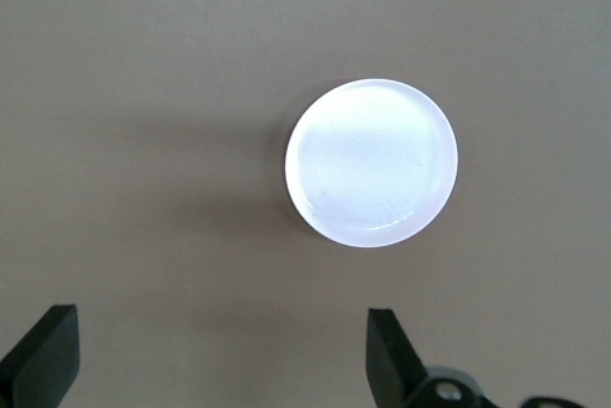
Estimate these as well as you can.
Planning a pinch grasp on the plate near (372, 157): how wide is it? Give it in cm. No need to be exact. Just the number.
19
